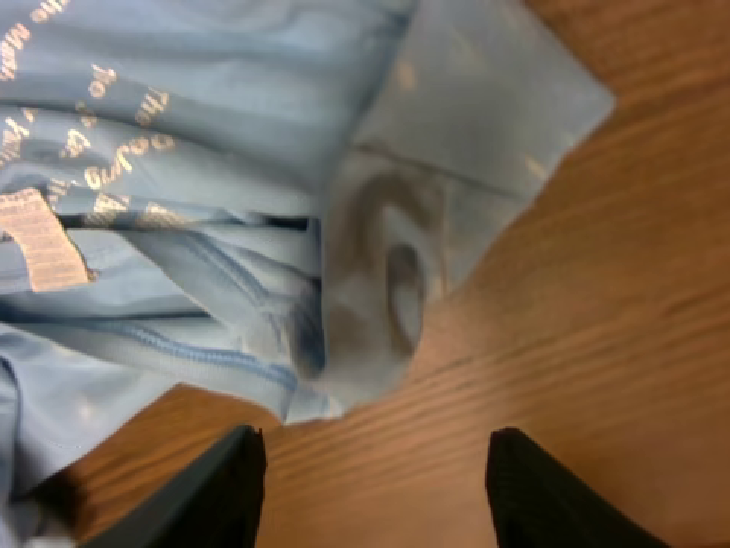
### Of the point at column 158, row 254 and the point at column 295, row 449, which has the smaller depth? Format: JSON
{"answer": "point at column 158, row 254"}

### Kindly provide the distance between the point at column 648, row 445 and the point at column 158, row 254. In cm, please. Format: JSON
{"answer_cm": 26.7}

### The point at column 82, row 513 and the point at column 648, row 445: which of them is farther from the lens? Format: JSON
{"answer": "point at column 82, row 513"}

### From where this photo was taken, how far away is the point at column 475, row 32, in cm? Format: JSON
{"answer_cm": 17.8}

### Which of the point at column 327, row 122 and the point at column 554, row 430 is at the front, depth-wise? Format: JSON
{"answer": "point at column 327, row 122"}

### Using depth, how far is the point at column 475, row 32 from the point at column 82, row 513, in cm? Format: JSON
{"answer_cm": 35.3}

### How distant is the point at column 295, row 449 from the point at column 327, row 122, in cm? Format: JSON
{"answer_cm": 18.2}

